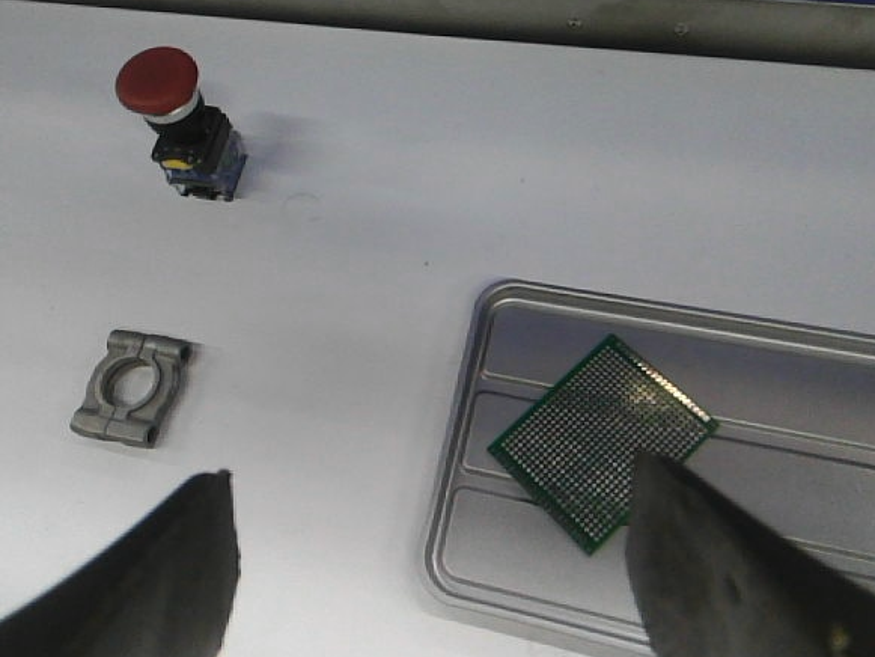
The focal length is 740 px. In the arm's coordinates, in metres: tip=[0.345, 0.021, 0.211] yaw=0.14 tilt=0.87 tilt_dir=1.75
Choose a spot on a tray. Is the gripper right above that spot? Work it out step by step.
Tray: at (804, 449)
Going straight down, the gripper lands at: (465, 648)
Gap right in the picture ≈ 0.144 m
Gap up in the picture ≈ 0.073 m
Picture right, in the arm's axes = (cos(yaw), sin(yaw)) = (cos(0.14), sin(0.14)) = (0.990, 0.140)
Picture up, in the arm's axes = (-sin(yaw), cos(yaw)) = (-0.140, 0.990)
Move = gap right × picture right + gap up × picture up = 0.144 × (0.990, 0.140) + 0.073 × (-0.140, 0.990) = (0.132, 0.092) m
Target = tip + move = (0.345, 0.021) + (0.132, 0.092) = (0.477, 0.113) m
Length of the move = √(0.132² + 0.092²) = 0.161 m
Lined up (within 0.02 m)? 0.161 ≥ 0.02, so no
